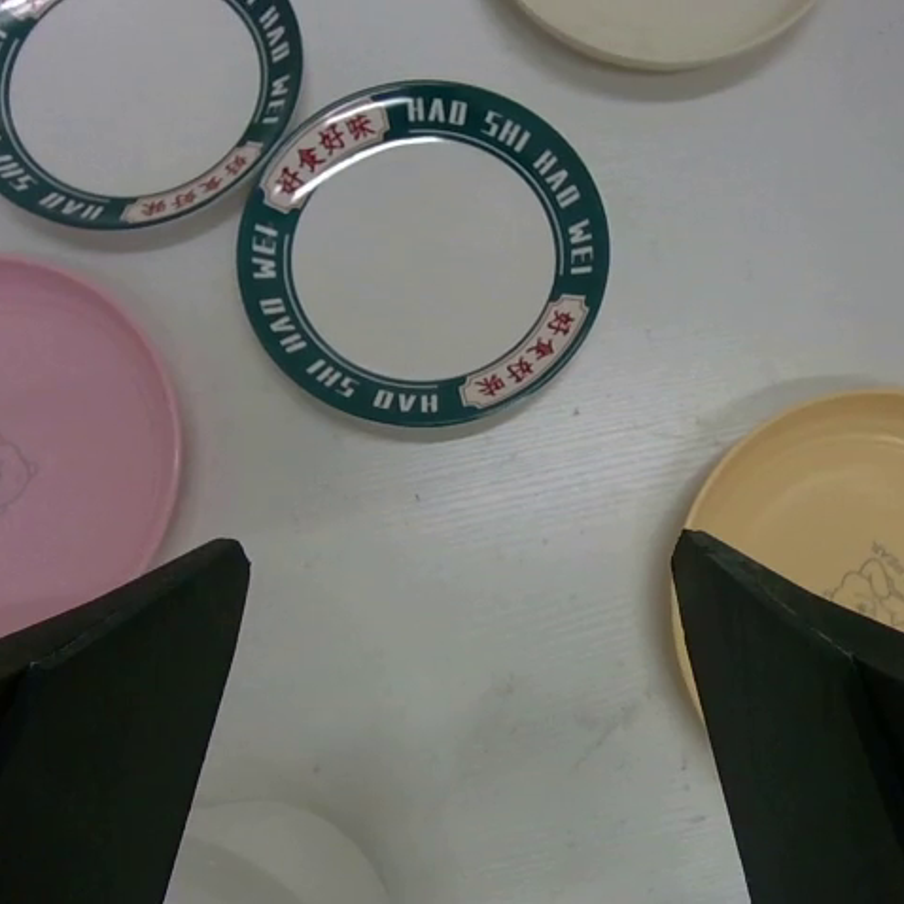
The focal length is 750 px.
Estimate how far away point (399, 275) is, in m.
0.371
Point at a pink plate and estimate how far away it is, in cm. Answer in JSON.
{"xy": [29, 435], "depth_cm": 35.4}
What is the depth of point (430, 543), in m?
0.351
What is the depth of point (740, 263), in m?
0.378
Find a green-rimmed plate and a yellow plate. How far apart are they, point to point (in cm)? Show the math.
Green-rimmed plate: at (424, 243), depth ≈ 37.4 cm
Yellow plate: at (893, 502), depth ≈ 35.1 cm
Offset across the image ≈ 25.8 cm
Depth offset = 37.4 - 35.1 = 2.3 cm
Distance = sqrt(offset across the image^2 + depth offset^2) = sqrt(25.8^2 + 2.3^2) = 25.9 cm
